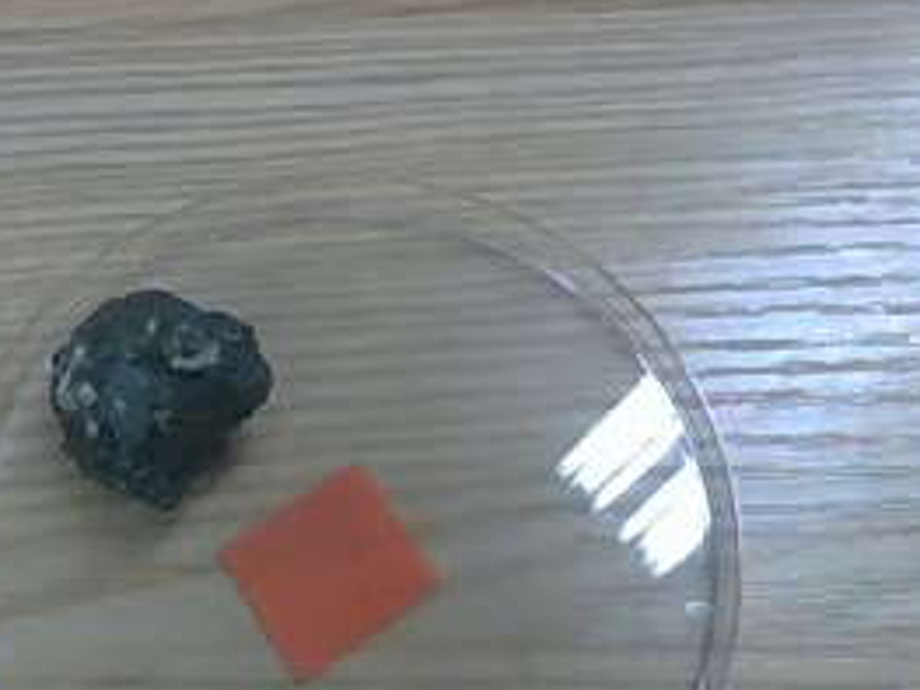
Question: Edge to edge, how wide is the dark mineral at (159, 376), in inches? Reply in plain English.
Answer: About 0.8 in, judging by the image.

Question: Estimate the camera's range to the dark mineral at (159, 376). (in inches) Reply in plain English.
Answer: That's 6.0 in.

